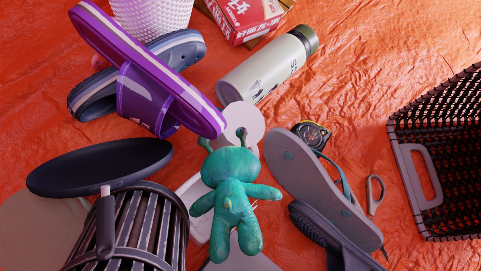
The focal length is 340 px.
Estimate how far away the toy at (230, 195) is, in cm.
46.1
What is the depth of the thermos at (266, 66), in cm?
65.5
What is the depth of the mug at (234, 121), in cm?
57.6
